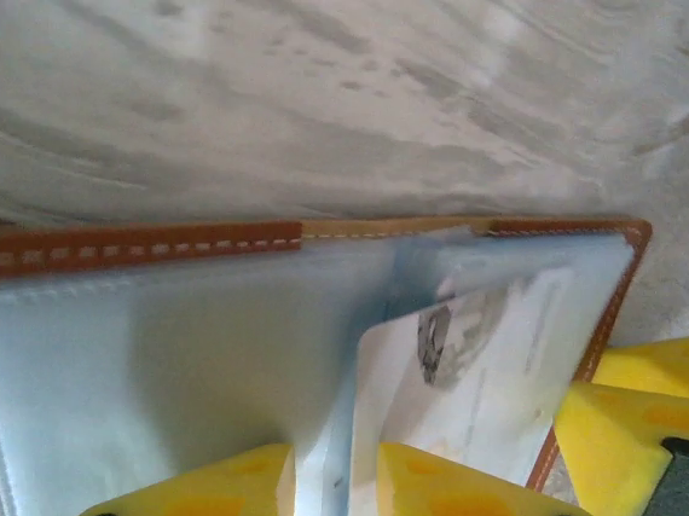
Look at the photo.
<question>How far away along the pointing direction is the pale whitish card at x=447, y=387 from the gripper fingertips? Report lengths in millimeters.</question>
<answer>9</answer>
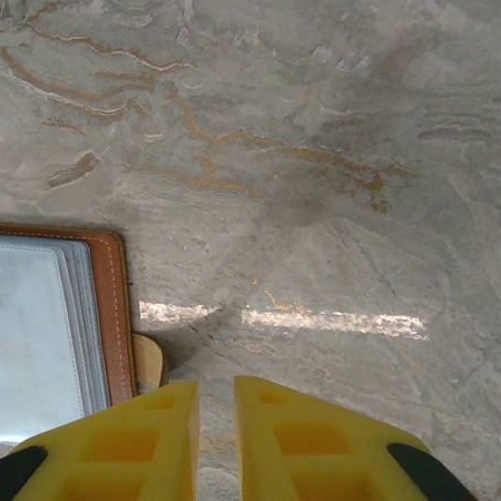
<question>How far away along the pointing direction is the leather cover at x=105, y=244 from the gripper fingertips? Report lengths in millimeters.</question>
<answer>72</answer>
